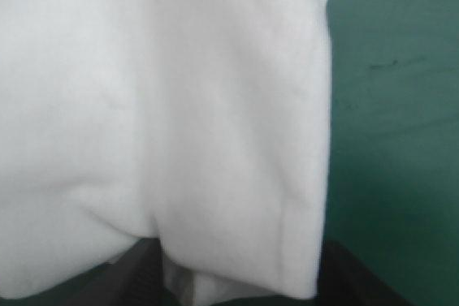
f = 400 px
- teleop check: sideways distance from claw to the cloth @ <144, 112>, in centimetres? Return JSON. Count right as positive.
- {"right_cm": -2.6}
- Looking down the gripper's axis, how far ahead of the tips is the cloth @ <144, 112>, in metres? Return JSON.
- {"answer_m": 0.006}
